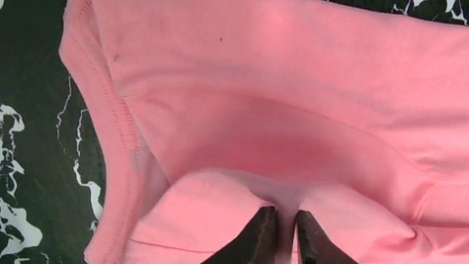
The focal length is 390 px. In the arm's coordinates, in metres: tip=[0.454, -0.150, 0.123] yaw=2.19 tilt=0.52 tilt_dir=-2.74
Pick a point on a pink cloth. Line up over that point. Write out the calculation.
Pink cloth: pixel (441, 146)
Spot straight below the gripper: (267, 140)
Gap right in the picture ~ 0.116 m
Gap up in the picture ~ -0.006 m
Picture right, in the arm's axes = (cos(yaw), sin(yaw)) = (cos(2.19), sin(2.19)) = (-0.580, 0.814)
Picture up, in the arm's axes = (-sin(yaw), cos(yaw)) = (-0.814, -0.580)
Move = gap right * picture right + gap up * picture up = 0.116 * (-0.580, 0.814) + (-0.006) * (-0.814, -0.580) = (-0.062, 0.098) m
Target = tip + move = (0.454, -0.150) + (-0.062, 0.098) = (0.392, -0.052) m
Distance to move = sqrt((-0.062)**2 + 0.098**2) = 0.116 m
Lined up to begin with (within 0.02 m)? 0.116 >= 0.02, so no
